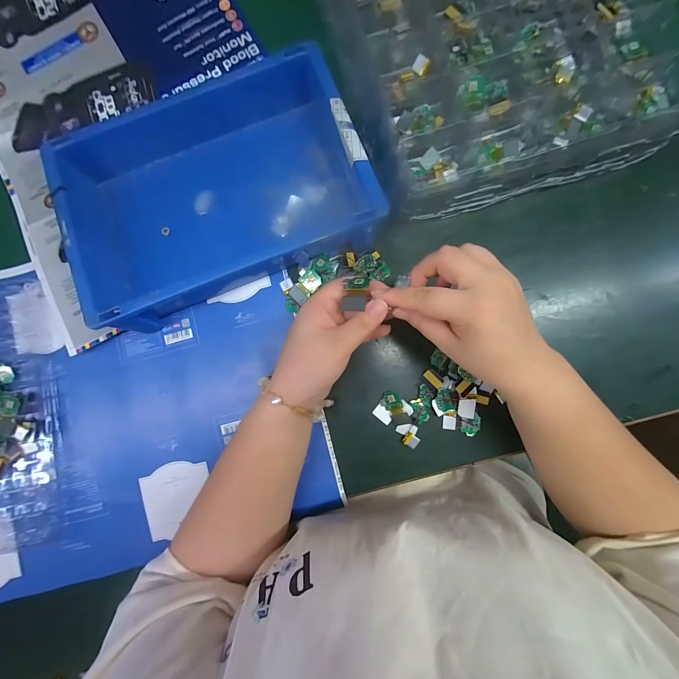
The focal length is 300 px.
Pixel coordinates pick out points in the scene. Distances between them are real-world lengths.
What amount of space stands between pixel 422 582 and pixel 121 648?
211 millimetres

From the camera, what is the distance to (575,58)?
31.2 centimetres

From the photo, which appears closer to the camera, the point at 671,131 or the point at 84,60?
the point at 671,131

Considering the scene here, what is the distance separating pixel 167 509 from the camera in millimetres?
332

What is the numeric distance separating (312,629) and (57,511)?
334 millimetres

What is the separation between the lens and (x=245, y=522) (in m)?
0.276

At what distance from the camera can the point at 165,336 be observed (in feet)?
1.136

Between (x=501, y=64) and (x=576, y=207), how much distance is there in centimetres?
17.6

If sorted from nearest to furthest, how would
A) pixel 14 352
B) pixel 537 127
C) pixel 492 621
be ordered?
pixel 492 621, pixel 537 127, pixel 14 352

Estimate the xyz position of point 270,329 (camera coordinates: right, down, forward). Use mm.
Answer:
(-79, -11, 345)

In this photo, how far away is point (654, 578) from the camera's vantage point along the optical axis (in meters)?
0.212

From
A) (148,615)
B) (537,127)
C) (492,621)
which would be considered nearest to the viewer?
(492,621)

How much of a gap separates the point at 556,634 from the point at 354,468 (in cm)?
19.9

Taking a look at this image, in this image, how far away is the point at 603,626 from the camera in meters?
0.170

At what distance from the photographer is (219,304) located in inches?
13.73

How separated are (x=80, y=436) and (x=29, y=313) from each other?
156mm

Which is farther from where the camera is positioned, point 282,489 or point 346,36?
point 346,36

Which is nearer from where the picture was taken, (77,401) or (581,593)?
(581,593)

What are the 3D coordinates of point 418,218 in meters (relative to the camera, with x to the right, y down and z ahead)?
(0.086, -0.132, 0.327)

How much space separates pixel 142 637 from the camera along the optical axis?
20.5 cm

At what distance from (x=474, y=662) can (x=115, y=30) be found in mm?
741

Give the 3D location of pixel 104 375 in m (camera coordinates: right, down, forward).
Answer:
(-0.272, 0.041, 0.347)

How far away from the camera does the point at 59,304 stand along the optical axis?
34.8 cm
